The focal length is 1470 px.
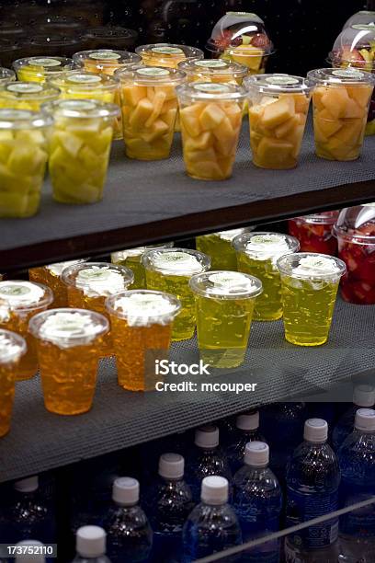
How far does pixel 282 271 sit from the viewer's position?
321 cm

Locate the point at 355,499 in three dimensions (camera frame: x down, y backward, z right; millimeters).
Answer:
(520, -3508, 399)

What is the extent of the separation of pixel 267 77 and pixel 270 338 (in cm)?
63

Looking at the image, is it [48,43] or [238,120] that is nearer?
[238,120]

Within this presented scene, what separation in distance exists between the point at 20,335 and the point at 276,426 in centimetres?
98

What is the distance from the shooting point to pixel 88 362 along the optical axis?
106 inches

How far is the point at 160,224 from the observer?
99.6 inches

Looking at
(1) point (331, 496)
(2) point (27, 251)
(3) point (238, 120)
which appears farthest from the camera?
(1) point (331, 496)

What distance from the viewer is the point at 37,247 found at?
2.33m

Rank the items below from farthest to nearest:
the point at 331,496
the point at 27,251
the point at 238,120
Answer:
the point at 331,496
the point at 238,120
the point at 27,251

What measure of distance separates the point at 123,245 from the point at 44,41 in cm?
108

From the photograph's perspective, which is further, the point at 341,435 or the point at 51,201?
the point at 341,435

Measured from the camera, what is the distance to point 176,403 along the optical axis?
9.46 ft

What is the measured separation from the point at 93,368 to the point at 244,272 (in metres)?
0.76

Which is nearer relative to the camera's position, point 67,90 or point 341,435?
point 67,90

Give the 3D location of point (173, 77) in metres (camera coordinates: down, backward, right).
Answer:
(-0.41, -2.94, -0.03)

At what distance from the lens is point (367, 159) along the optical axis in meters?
3.13

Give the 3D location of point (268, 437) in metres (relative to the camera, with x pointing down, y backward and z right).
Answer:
(0.38, -3.59, 0.20)

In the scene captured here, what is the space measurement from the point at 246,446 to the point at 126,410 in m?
0.41

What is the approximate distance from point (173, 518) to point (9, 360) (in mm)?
716

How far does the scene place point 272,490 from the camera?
323cm

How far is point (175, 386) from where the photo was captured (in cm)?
295

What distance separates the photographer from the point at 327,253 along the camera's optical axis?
379cm
